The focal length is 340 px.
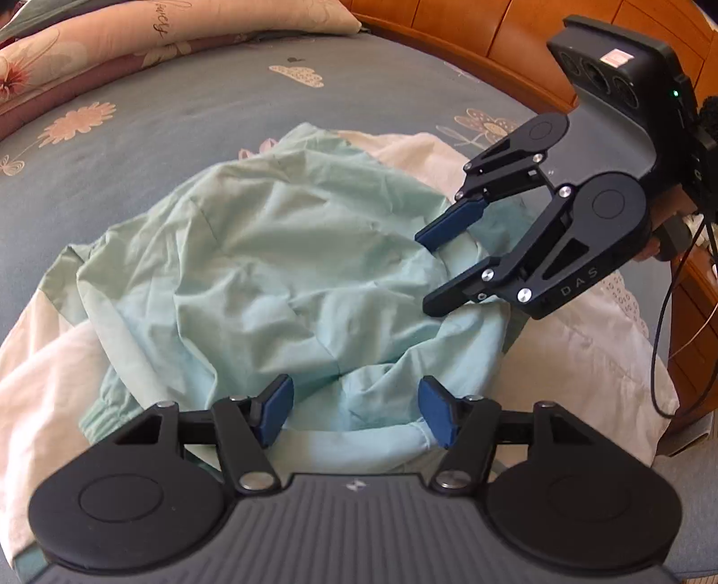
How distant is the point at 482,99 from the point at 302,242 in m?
0.65

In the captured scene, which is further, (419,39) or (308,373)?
(419,39)

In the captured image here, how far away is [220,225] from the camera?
0.21 meters

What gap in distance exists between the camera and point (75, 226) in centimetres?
23.0

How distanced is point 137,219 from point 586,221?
0.931ft

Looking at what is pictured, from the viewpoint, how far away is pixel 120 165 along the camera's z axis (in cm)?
28.7

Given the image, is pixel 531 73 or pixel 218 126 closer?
pixel 218 126

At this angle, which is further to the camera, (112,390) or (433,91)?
(433,91)

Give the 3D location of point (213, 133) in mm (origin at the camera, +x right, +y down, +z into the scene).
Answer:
(-171, -205, 341)

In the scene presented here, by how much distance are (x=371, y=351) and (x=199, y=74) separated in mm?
604

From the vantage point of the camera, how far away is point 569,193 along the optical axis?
0.14 meters

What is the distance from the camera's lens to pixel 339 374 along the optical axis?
0.562ft

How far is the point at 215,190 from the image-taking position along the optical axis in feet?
0.70

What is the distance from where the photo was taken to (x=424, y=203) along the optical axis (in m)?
0.24

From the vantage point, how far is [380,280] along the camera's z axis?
20.9 cm

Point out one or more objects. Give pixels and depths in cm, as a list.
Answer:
- mint shirt [278,270]: 20.8 cm
- bed [202,103]: 38.4 cm

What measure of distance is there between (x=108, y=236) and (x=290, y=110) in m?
0.31

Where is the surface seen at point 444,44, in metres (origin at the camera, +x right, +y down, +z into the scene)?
(0.247, -0.722, 0.700)
